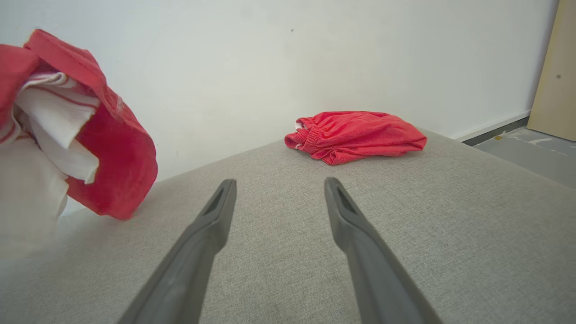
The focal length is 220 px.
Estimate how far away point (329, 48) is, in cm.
56.3
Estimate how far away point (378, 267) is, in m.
0.066
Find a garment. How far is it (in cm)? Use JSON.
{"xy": [343, 136], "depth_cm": 30.9}
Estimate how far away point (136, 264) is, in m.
0.237
